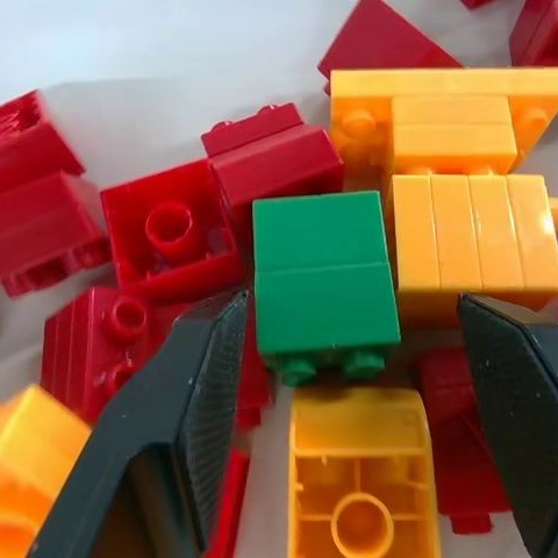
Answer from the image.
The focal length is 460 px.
Input: Depth to the green block near x=322, y=286, please. Give it in meters.
Output: Approximately 0.100 metres
Input: how wide would u say the green block near x=322, y=286 is
Give it in meters.
Output: Approximately 0.030 metres
